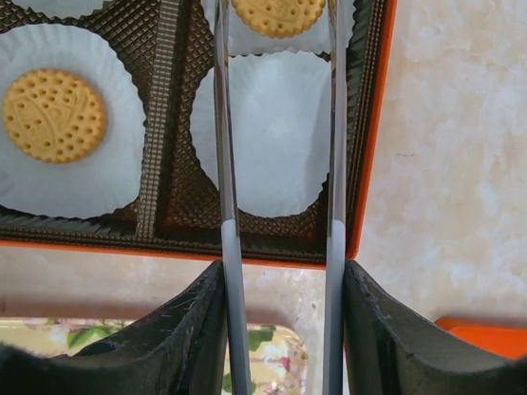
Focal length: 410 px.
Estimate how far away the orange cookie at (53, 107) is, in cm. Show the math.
Physical size ≈ 4.8 cm
Opposite edges: (53, 69), (53, 162)
Size in pixels = 162 - 69 = 93 px
Depth = focal length * physical size / size in pixels = 410 * 4.8 / 93 = 21.2 cm
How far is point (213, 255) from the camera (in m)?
0.20
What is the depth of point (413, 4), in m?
0.27
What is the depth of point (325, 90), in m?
0.25
